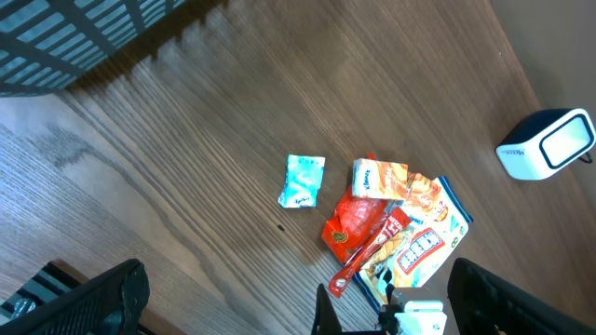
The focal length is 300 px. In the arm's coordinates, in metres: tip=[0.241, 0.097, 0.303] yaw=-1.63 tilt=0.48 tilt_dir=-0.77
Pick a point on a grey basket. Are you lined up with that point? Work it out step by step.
Grey basket: at (60, 33)
Going straight down, the gripper lands at: (218, 170)
Gap right in the image ≈ -0.115 m
Gap up in the image ≈ 0.111 m
Image right, in the arm's axes = (cos(yaw), sin(yaw)) = (cos(-1.63), sin(-1.63)) = (-0.059, -0.998)
Image up, in the arm's axes = (-sin(yaw), cos(yaw)) = (0.998, -0.059)
Move = gap right × image right + gap up × image up = -0.115 × (-0.059, -0.998) + 0.111 × (0.998, -0.059) = (0.118, 0.108) m
Target = tip + move = (0.241, 0.097) + (0.118, 0.108) = (0.359, 0.205) m
Distance to move = √(0.118² + 0.108²) = 0.160 m
Lined up (within 0.02 m)? 0.160 ≥ 0.02, so no
